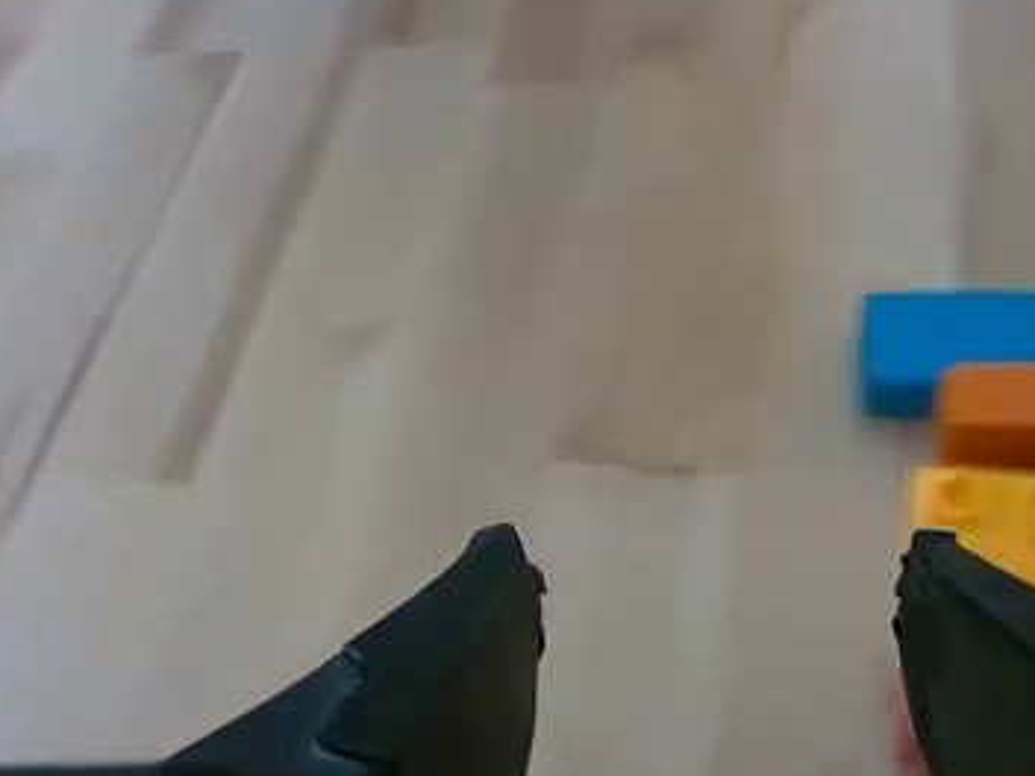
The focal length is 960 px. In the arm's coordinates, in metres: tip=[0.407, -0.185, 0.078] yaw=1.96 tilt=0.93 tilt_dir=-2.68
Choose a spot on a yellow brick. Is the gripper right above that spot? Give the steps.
Yellow brick: at (1015, 515)
Where the gripper would land: (735, 747)
Gap right in the image ≈ 0.053 m
Gap up in the image ≈ 0.034 m
Image right, in the arm's axes = (cos(yaw), sin(yaw)) = (cos(1.96), sin(1.96)) = (-0.379, 0.925)
Image up, in the arm's axes = (-sin(yaw), cos(yaw)) = (-0.925, -0.379)
Move = gap right × image right + gap up × image up = 0.053 × (-0.379, 0.925) + 0.034 × (-0.925, -0.379) = (-0.052, 0.036) m
Goal = tip + move = (0.407, -0.185) + (-0.052, 0.036) = (0.355, -0.149) m
Distance to move = √((-0.052)² + 0.036²) = 0.063 m
Lined up (within 0.02 m)? 0.063 ≥ 0.02, so no
